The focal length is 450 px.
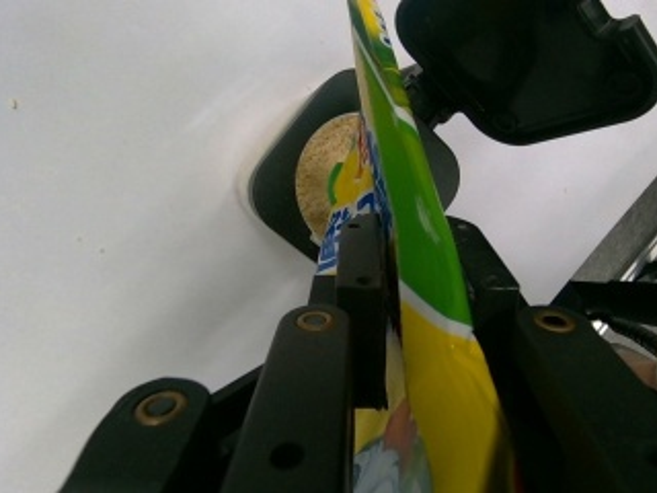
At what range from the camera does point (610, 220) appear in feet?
1.07

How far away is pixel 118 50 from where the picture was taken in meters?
0.22

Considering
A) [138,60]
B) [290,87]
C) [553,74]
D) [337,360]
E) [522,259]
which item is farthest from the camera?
[522,259]

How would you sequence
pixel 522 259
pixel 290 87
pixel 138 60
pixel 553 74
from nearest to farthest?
1. pixel 553 74
2. pixel 138 60
3. pixel 290 87
4. pixel 522 259

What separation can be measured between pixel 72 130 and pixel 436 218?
0.21 m

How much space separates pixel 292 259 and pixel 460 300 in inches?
7.56

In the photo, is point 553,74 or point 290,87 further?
point 290,87

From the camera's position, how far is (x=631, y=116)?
0.13 metres

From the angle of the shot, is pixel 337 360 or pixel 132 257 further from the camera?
pixel 132 257

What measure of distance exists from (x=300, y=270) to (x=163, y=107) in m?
0.11

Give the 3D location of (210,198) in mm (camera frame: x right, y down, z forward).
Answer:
(-62, -26, 243)

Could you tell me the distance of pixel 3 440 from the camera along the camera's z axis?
23.3 cm

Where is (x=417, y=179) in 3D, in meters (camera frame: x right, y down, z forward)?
(0.017, -0.013, 0.083)

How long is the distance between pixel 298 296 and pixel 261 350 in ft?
0.12

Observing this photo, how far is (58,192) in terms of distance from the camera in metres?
0.22

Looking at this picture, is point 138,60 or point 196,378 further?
point 196,378

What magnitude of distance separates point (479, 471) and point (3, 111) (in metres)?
0.24

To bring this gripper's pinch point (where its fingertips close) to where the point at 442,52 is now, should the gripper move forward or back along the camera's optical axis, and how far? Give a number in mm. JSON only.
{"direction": "forward", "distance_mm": 50}

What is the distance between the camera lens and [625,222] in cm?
122.3

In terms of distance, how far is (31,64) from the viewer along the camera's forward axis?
21.3cm

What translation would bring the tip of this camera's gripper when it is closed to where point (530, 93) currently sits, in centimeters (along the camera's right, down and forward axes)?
(5.2, -5.5, 3.9)

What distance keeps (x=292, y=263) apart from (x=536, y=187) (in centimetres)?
17.9

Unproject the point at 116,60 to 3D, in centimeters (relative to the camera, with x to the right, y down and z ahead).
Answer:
(-10.2, -8.9, 22.2)

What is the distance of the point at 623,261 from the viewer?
1249mm

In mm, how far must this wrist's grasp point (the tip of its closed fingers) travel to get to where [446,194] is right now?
91

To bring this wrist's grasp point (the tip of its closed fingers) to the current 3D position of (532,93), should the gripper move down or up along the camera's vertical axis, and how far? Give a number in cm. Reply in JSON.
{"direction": "up", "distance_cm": 5.5}

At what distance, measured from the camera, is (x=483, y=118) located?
17.6 centimetres
